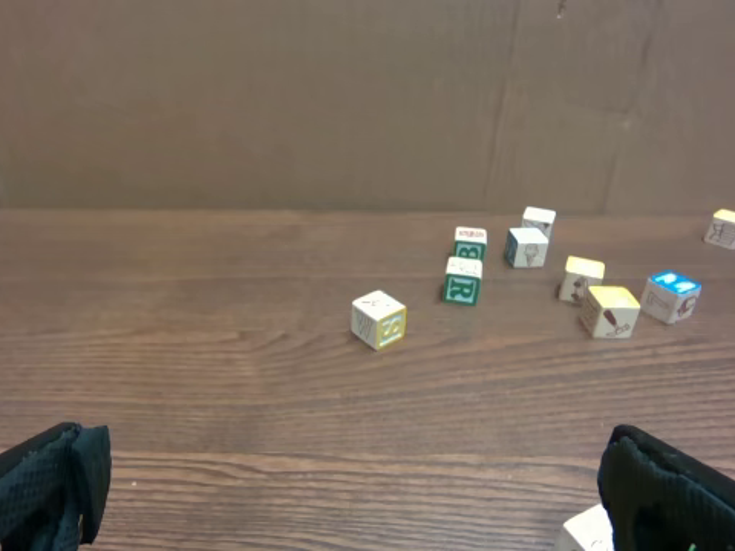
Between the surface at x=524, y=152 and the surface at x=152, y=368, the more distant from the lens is the surface at x=524, y=152.
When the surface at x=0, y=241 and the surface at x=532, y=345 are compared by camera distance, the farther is the surface at x=0, y=241.
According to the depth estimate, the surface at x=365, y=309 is 37.8 cm from the camera.
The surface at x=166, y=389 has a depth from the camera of 33.9 cm.
